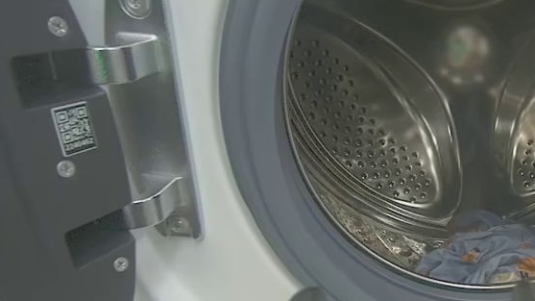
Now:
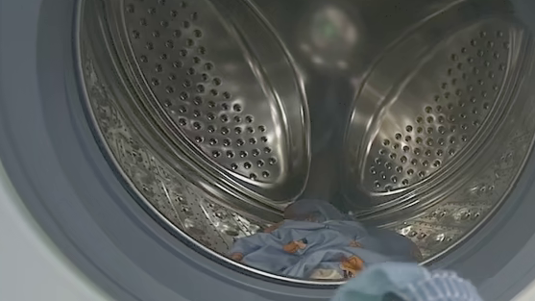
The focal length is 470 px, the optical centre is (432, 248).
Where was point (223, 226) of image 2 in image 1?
[397, 249]
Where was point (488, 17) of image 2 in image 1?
out of view
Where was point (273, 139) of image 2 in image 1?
[426, 162]
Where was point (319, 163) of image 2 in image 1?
[469, 176]
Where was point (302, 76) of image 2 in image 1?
[445, 98]
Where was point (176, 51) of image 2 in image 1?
[335, 103]
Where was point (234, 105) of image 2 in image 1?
[388, 139]
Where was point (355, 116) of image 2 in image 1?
[499, 124]
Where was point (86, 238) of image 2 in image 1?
[324, 274]
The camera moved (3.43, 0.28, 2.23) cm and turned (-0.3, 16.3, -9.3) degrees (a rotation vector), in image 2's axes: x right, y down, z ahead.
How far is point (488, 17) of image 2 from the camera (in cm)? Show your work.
Same point in image 1: out of view, so can't triangulate
Estimated depth ≈ 56.4 cm
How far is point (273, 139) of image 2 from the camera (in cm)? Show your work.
Same point in image 1: (426, 162)
Lens distortion: small
With the camera's turn undone = (426, 162) rotated by (0.3, -16.3, 9.3) degrees = (304, 145)
Parallax in x = 304 - 273 = 31 px
Pixels from centre = 304 - 432 = -128 px
Depth = (focal length * move right - pixels from centre * move ahead) / parallax = (470 * 3.43 - (-128) * 2.23) / 31 = (1612.1 - (-285.44)) / 31 = 1897.54 / 31 = 61.2 cm
